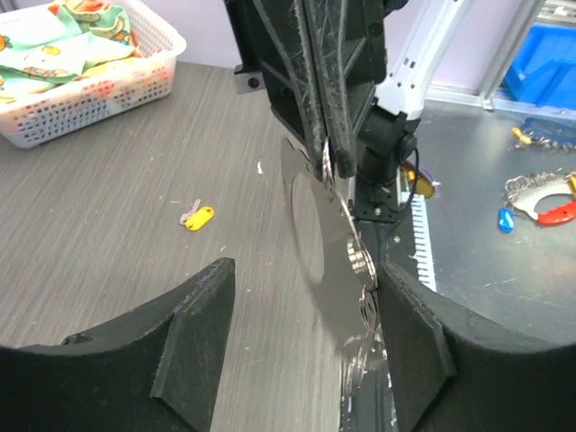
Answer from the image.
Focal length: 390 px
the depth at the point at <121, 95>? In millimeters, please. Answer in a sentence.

The point at <121, 95> lies at roughly 686 mm from the camera.

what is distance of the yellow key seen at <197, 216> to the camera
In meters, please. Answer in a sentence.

The range from the camera to the yellow key seen at <197, 216> is 0.59 m.

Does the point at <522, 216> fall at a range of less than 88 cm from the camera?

yes

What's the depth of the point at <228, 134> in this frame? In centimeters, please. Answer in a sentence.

The point at <228, 134> is at a depth of 71 cm.

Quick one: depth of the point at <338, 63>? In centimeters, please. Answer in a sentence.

The point at <338, 63> has a depth from the camera of 14 cm.

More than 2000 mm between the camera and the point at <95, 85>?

no

